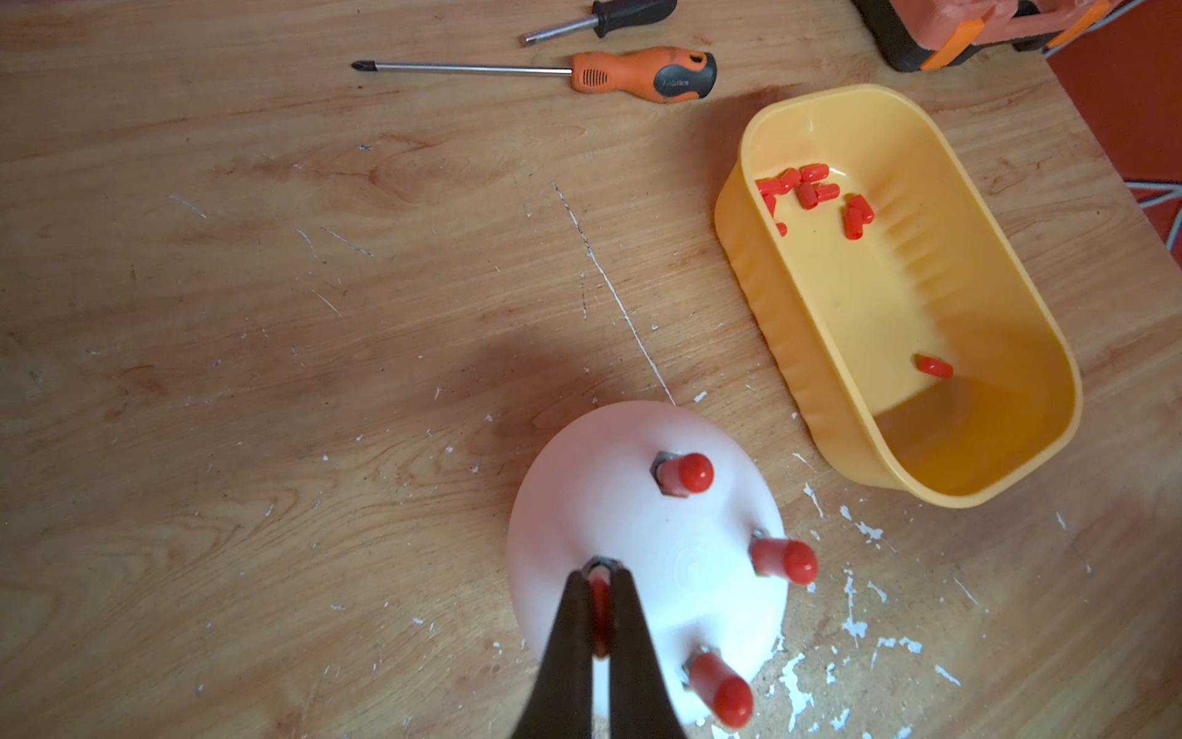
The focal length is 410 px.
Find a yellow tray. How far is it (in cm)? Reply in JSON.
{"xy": [929, 288], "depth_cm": 31.5}
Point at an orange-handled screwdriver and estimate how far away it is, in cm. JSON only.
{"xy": [662, 72], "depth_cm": 30.2}
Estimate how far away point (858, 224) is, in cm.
32.1
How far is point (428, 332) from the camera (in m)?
0.25
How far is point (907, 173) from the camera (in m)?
0.31
